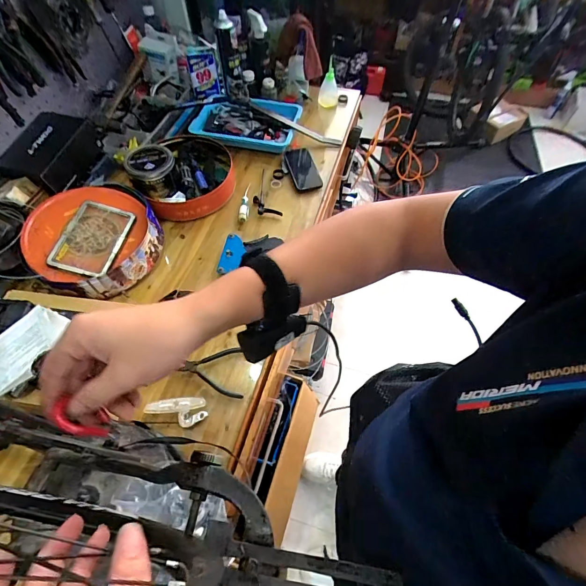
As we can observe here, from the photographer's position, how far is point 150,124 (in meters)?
1.05

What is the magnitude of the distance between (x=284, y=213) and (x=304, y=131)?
1.048 feet

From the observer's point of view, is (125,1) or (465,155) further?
(465,155)

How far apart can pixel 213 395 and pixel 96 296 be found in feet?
1.17

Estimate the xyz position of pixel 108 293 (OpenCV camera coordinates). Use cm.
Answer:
(-42.1, 0.1, 78.5)

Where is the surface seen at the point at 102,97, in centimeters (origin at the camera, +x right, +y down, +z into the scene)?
(-58.3, -60.0, 105.2)

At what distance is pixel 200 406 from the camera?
65.5cm

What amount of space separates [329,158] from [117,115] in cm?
66.7

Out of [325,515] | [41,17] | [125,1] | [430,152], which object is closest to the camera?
[41,17]

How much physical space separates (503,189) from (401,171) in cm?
219.1

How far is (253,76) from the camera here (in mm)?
1091

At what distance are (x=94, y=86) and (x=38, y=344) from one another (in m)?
0.83

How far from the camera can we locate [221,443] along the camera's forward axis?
25.12 inches

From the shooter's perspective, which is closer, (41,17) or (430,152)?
(41,17)

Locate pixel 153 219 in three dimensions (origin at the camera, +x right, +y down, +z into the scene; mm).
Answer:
(-349, -184, 857)

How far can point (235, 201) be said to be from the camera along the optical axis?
3.092ft

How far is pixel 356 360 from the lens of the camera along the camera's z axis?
3.906 ft

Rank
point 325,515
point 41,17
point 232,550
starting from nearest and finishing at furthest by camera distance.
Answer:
point 232,550
point 41,17
point 325,515

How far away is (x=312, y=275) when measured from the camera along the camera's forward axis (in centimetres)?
31.6

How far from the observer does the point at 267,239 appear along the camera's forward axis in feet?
2.82

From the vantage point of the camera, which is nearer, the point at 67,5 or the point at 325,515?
the point at 67,5

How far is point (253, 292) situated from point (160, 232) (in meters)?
0.65

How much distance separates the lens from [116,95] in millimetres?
1076
